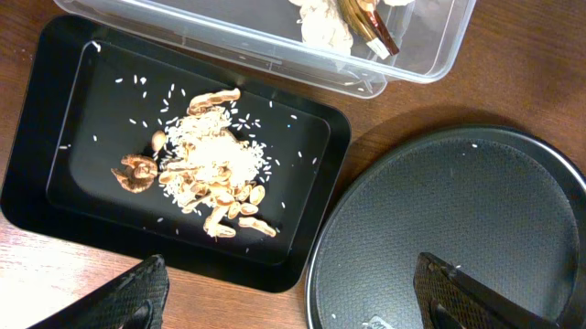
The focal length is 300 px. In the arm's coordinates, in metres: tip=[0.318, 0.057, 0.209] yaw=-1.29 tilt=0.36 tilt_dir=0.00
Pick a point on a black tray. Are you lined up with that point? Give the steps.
Black tray: pixel (66, 201)
Going straight down, the gripper lands at: (270, 174)
Error right in the image: about -0.202 m
Error up in the image: about -0.027 m
Image right, in the arm's axes = (cos(yaw), sin(yaw)) = (cos(-1.29), sin(-1.29)) = (0.277, -0.961)
Image up, in the arm's axes = (-sin(yaw), cos(yaw)) = (0.961, 0.277)
Move = error right * image right + error up * image up = -0.202 * (0.277, -0.961) + (-0.027) * (0.961, 0.277) = (-0.082, 0.187) m
Target = tip + move = (0.318, 0.057) + (-0.082, 0.187) = (0.236, 0.244) m
Distance to move = sqrt((-0.082)^2 + 0.187^2) = 0.204 m
Lined up (within 0.02 m)? 0.204 >= 0.02, so no
